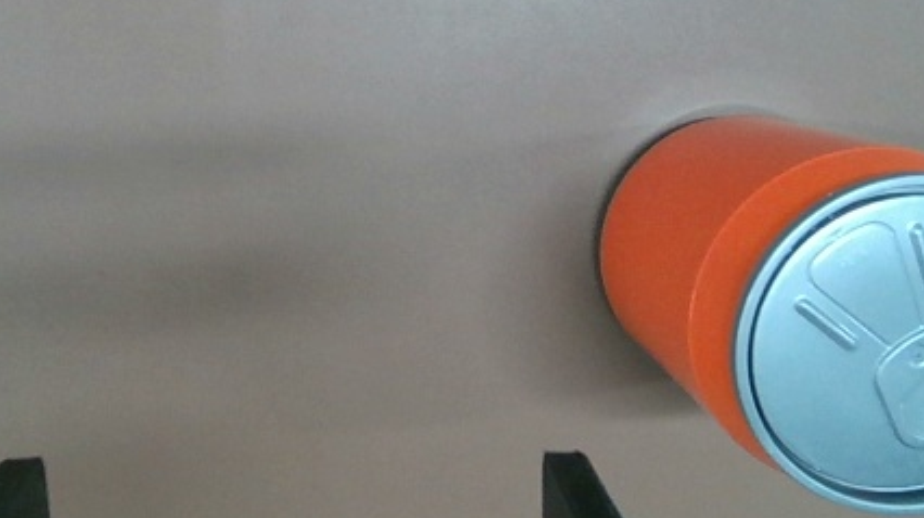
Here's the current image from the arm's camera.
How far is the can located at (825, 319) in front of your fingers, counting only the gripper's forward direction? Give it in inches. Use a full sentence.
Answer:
To be level with the can located at (825, 319), the gripper must still advance 8.4 inches.
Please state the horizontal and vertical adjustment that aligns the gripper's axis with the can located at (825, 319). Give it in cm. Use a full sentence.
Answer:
The in-plane displacement from the gripper axis to the can located at (825, 319) amounts to 23.0 centimeters to the right and 3.8 centimeters down.
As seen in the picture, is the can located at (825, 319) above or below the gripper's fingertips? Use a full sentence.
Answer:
In the picture, the can located at (825, 319) is above the gripper's fingertips.
